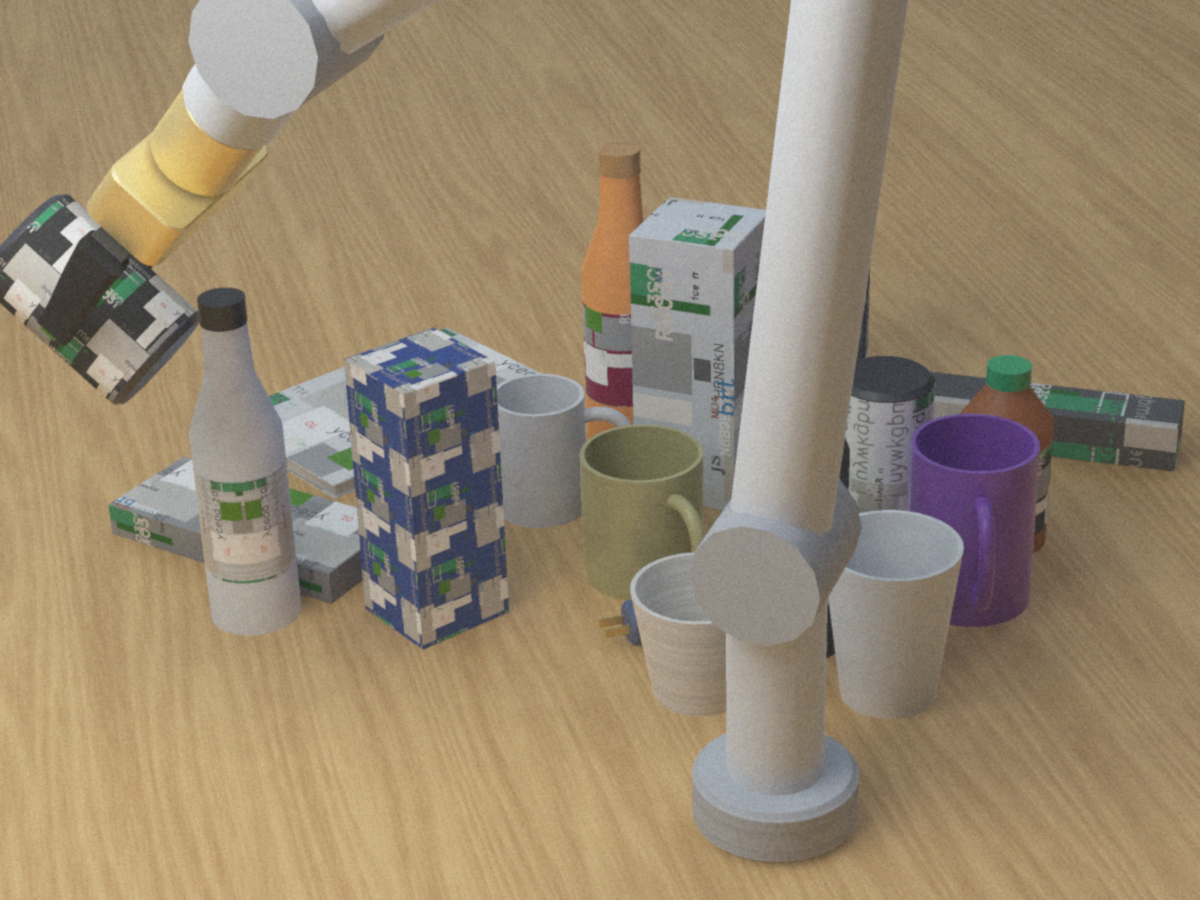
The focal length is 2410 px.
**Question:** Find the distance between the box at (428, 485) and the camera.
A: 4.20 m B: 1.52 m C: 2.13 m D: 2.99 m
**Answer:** B

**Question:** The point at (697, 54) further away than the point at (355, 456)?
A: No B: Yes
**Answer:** B

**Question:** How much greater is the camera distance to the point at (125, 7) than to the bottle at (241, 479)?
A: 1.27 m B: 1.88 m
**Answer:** A

